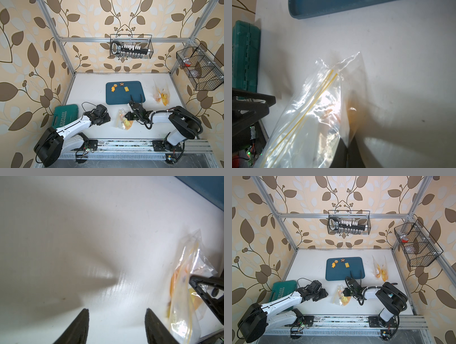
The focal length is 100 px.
lens-to-point x=120, y=232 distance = 0.100 m
estimated depth of point x=97, y=328 = 0.124 m
closer one (point x=29, y=242, point x=58, y=311) = point x=29, y=242
est. distance point x=97, y=328 to point x=221, y=257 = 0.281 m
point x=221, y=257 distance to camera = 0.194 m
distance from camera to point x=206, y=303 = 0.163 m
